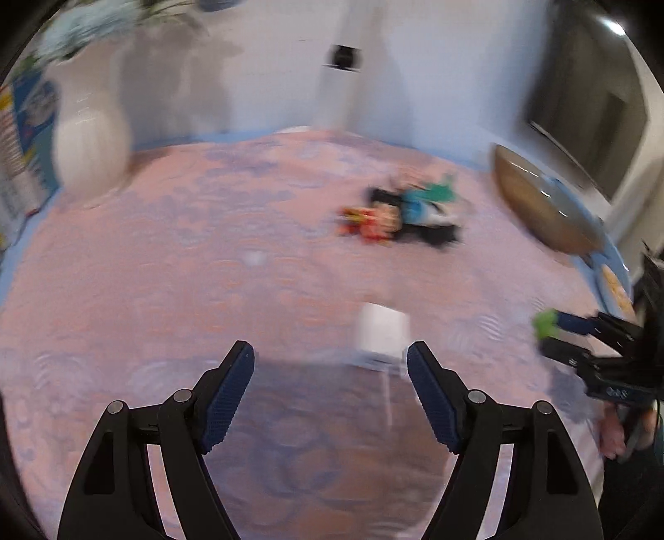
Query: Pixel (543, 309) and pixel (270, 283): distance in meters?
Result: 0.276 meters
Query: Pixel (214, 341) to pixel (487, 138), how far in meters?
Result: 0.605 meters
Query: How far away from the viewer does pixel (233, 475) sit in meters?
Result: 0.087 meters
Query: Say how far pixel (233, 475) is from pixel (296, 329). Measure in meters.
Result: 0.090 meters
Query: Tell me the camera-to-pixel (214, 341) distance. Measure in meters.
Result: 0.129 meters
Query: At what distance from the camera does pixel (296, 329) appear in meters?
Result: 0.145 meters
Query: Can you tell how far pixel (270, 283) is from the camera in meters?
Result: 0.161 meters
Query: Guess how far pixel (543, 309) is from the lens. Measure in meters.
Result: 0.203 meters
